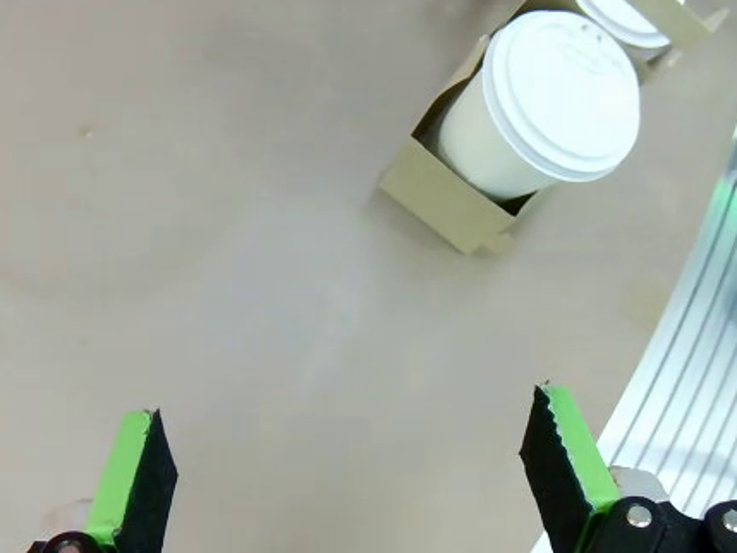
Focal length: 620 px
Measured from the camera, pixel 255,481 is 39.7 cm away.
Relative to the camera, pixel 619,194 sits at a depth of 49.0 cm.
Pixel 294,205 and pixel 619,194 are 26.8 cm apart.
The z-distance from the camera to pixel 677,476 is 60.9 cm.
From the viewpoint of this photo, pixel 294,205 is 43.8 cm away.
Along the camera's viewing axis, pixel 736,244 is 68.7 cm out.
